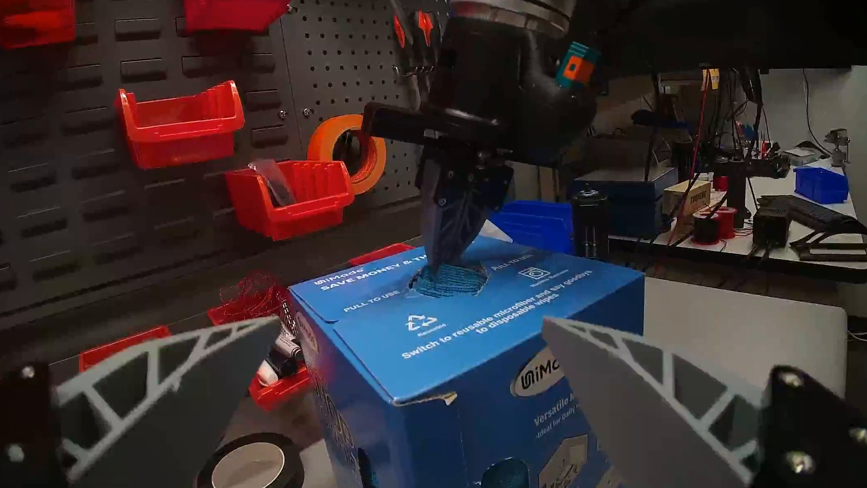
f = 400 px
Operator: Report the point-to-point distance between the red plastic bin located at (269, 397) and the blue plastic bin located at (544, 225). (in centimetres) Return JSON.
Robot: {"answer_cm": 53.8}
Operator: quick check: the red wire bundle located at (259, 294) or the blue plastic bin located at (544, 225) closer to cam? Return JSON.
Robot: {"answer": "red wire bundle"}
